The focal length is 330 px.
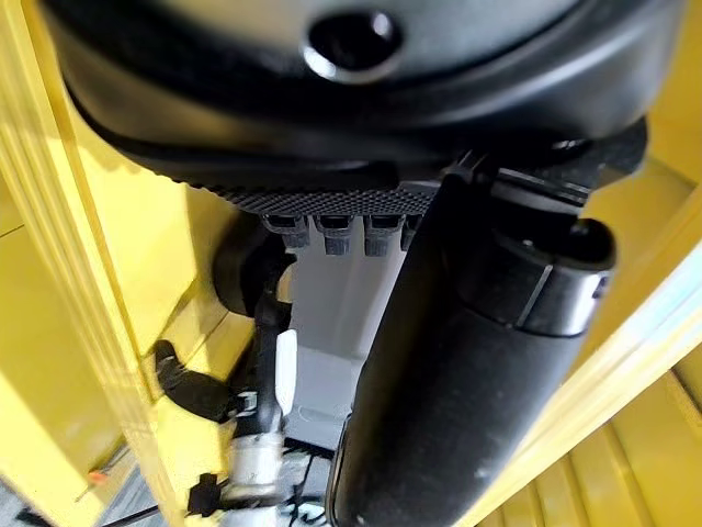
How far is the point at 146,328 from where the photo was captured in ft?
1.054

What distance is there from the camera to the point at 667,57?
43mm

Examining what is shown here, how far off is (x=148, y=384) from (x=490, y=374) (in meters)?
0.382

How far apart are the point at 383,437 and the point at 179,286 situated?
350 millimetres

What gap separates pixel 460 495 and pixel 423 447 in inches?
0.73

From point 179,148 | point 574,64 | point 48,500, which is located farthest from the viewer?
point 48,500

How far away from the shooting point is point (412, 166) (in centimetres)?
6.0

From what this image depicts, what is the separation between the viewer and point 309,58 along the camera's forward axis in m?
0.045

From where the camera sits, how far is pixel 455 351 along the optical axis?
0.208 feet

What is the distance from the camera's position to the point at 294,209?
0.096 metres

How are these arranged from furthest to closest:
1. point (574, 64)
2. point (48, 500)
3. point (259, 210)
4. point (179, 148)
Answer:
point (48, 500), point (259, 210), point (179, 148), point (574, 64)

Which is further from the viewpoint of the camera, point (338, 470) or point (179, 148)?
point (338, 470)

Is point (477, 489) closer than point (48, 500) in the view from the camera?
Yes

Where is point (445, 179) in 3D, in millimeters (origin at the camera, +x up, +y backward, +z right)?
(18, -62, 15)

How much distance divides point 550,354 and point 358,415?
5.1 centimetres

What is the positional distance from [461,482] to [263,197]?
0.085m

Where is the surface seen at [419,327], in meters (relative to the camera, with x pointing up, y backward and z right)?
(-0.010, -0.066, 0.011)

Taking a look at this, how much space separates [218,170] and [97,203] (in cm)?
23.6

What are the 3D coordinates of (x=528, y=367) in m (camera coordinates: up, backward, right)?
(-0.017, -0.062, 0.030)

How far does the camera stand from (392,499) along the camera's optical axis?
0.088 meters

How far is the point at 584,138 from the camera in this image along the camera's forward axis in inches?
2.05

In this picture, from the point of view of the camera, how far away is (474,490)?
0.080m

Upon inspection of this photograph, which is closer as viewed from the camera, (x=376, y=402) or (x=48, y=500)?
(x=376, y=402)
